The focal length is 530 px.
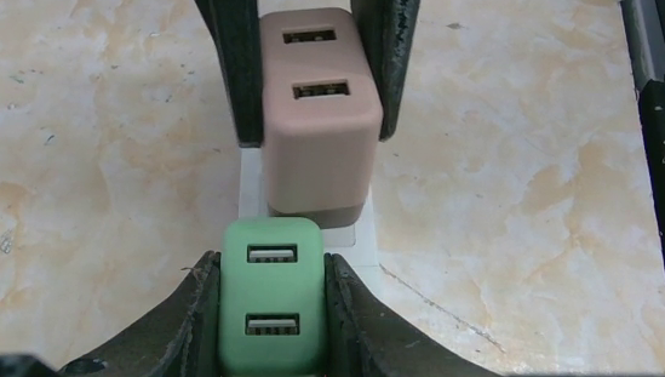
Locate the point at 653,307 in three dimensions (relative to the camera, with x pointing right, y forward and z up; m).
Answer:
(0.118, 0.205, -0.044)

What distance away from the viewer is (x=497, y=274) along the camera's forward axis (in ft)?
0.691

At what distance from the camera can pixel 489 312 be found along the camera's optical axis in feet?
0.663

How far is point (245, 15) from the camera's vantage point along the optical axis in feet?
0.345

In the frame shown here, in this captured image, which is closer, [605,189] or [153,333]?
[153,333]

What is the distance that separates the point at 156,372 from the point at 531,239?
0.603ft

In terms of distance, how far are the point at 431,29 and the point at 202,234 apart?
0.166 metres

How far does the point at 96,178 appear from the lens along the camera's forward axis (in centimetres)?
23.1

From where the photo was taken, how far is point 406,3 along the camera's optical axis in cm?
10.9

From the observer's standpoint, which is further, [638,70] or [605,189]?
[638,70]

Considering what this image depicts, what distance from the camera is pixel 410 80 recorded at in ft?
0.878

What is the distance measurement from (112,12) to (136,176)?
0.402 feet

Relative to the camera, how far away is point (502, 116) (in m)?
0.255

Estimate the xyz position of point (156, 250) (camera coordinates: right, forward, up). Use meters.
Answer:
(-0.074, 0.212, -0.026)

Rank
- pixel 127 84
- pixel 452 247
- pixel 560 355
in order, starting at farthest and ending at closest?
1. pixel 127 84
2. pixel 452 247
3. pixel 560 355

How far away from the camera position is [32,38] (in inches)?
11.17

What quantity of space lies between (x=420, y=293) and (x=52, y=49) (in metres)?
0.236

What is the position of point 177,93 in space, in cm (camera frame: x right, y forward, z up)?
(-7.9, 26.1, 4.8)

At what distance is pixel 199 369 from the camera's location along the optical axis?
72 mm

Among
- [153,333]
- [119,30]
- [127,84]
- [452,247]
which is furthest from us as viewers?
[119,30]

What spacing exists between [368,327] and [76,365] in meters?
0.049

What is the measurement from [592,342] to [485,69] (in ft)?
0.454

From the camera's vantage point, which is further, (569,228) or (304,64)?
(569,228)
